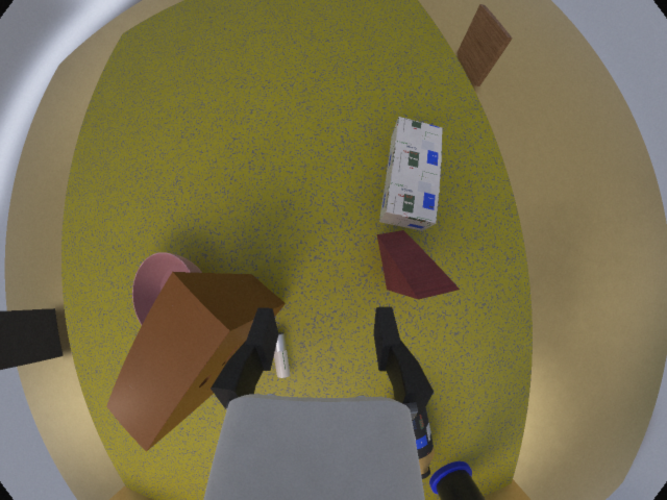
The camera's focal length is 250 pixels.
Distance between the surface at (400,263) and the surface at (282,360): 22.6 centimeters
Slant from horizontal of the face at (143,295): 83°
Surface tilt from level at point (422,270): 62°
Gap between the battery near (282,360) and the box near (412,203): 22.4 centimeters
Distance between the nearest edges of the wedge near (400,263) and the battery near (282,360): 16.9 centimeters
